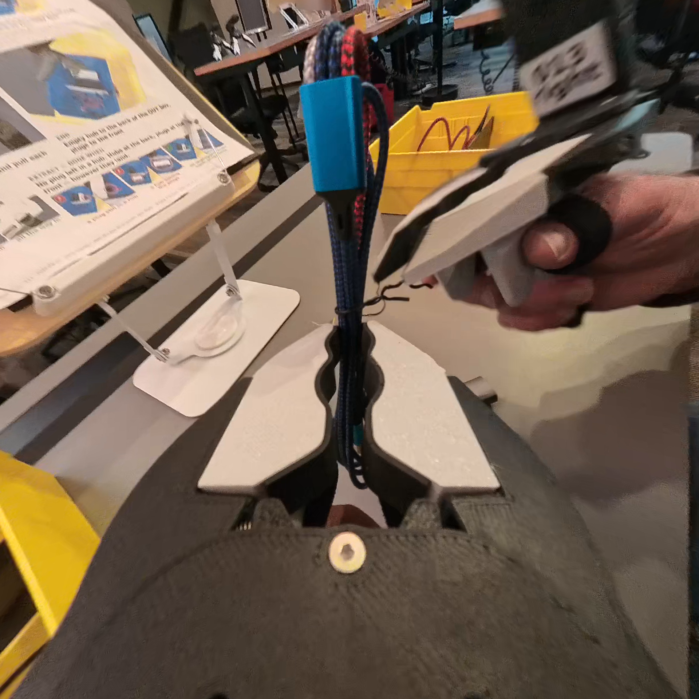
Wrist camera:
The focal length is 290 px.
Please report the distance between the lens and point column 466, row 265.
(A) 8.2 centimeters
(B) 17.3 centimeters
(C) 11.9 centimeters

(B)

Depth to point column 680, row 229, please.
(A) 15.3 centimeters
(B) 7.2 centimeters

(A)

How far are point column 294, row 438 and point column 680, row 229 from each other?
(A) 7.4 centimeters
(B) 12.7 centimeters
(C) 4.3 centimeters
(D) 22.0 centimeters

(D)

Can you tell how far point column 124, row 131 is from the camera?
(A) 29.3 centimeters
(B) 15.5 centimeters

(A)

Tell me how much more distant point column 692, row 580 is than point column 294, row 438.
(A) 12.6 centimeters
(B) 26.8 centimeters
(C) 5.9 centimeters
(D) 2.8 centimeters

(A)

How far away from the viewer does point column 261, row 427 sit?
(A) 4.0 centimeters
(B) 14.6 centimeters
(C) 7.6 centimeters

(C)

Depth estimate for point column 26, row 652, please.
(A) 40.2 centimeters
(B) 23.2 centimeters

(B)

